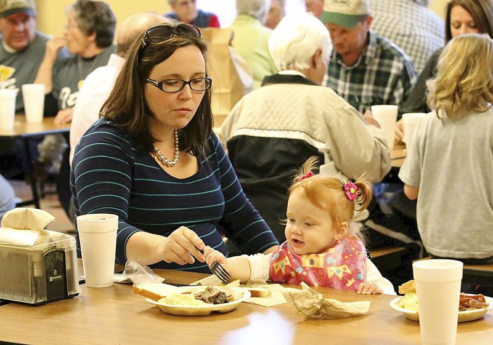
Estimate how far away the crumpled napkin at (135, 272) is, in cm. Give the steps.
Endpoints: (114, 274), (164, 279)
Real span ≈ 12.3 cm
Span in pixels = √((164 - 114)² + (279 - 274)²) = 50 px
Focal length ≈ 1230 px
Depth = focal length · real span / span in pixels = 1230 · 12.3 / 50 = 302.6 cm
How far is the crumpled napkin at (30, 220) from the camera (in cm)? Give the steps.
Endpoints: (2, 216), (54, 221)
Real span ≈ 11.7 cm
Span in pixels = √((54 - 2)² + (221 - 216)²) = 52 px
Depth = focal length · real span / span in pixels = 1230 · 11.7 / 52 = 276.8 cm
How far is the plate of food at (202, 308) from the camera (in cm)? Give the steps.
Endpoints: (133, 291), (250, 293)
Real span ≈ 24.5 cm
Span in pixels = √((250 - 133)² + (293 - 291)²) = 117 px
Depth = focal length · real span / span in pixels = 1230 · 24.5 / 117 = 257.6 cm
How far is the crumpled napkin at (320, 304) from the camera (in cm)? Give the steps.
Endpoints: (282, 290), (367, 313)
Real span ≈ 17.8 cm
Span in pixels = √((367 - 282)² + (313 - 290)²) = 88 px
Depth = focal length · real span / span in pixels = 1230 · 17.8 / 88 = 248.8 cm
